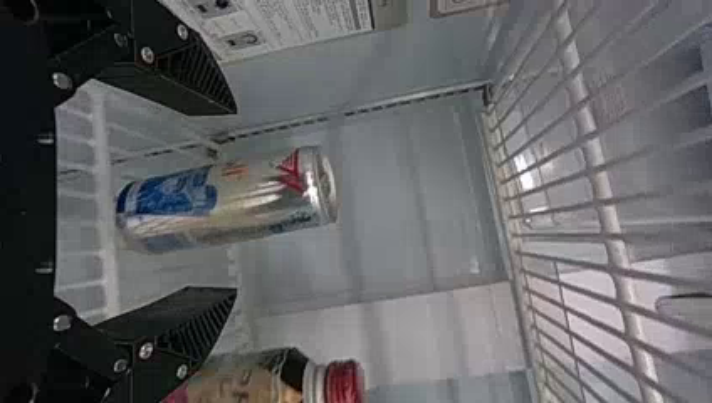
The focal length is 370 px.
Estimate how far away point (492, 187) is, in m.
0.362
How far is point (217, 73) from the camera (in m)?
0.152
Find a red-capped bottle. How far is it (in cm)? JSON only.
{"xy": [244, 380], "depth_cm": 21.7}
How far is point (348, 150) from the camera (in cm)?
38.9
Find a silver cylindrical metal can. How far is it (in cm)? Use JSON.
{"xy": [227, 200], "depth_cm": 21.9}
